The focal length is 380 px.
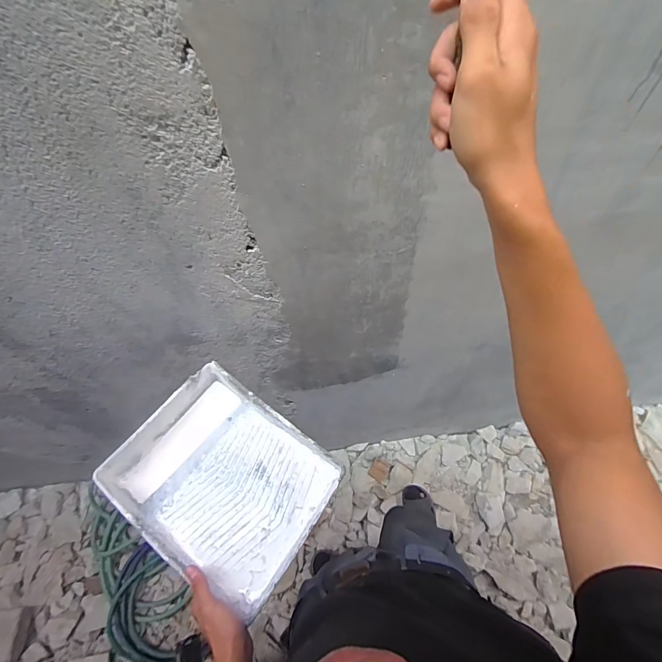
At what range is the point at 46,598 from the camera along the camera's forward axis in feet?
4.84

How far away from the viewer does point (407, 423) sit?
55.73 inches

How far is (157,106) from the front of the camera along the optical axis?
1.314 ft

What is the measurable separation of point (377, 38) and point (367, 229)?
0.25 m

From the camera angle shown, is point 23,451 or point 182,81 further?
point 23,451

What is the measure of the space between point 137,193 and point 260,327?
0.36 meters

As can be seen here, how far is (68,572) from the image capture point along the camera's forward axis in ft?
4.93

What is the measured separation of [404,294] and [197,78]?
490 millimetres

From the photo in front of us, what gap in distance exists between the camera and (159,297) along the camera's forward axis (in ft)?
2.14

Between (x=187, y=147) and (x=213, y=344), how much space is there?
0.45 m

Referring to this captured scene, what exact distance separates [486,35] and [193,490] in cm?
74.1

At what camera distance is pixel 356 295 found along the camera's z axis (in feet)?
2.38

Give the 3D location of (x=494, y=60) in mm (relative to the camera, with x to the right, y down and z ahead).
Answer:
(104, -172, 243)

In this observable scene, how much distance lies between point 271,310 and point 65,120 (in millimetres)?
413

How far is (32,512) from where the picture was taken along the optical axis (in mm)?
1612

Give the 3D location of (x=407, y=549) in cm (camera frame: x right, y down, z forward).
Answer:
(12.4, 35.3, 62.0)

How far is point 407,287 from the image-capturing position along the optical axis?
72.7 cm

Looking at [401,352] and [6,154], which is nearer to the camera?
[6,154]

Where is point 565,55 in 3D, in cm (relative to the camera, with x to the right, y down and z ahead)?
(24.7, -29.0, 40.3)

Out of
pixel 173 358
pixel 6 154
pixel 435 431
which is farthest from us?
pixel 435 431

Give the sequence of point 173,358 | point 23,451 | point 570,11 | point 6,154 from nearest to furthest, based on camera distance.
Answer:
point 570,11 < point 6,154 < point 173,358 < point 23,451

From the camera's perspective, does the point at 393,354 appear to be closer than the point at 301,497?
No

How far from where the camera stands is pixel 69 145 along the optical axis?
42.4 centimetres
